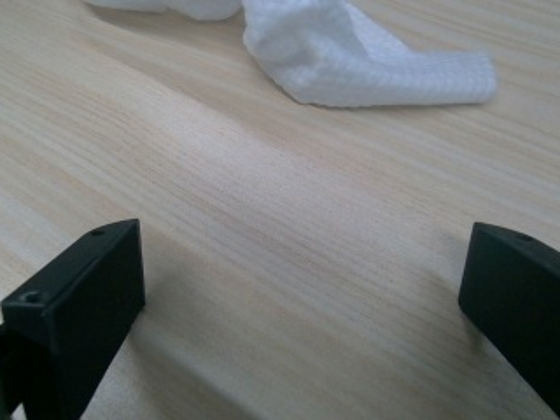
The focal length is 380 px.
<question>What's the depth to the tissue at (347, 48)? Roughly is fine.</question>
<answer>about 12 cm</answer>
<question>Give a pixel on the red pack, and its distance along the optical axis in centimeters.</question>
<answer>no red pack visible</answer>
